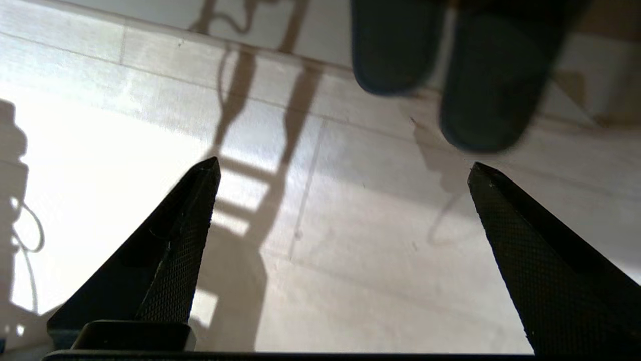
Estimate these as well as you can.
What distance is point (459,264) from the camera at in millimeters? 399 mm
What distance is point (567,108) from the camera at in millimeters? 282 mm
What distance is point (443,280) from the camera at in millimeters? 406 mm
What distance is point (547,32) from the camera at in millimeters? 271 mm
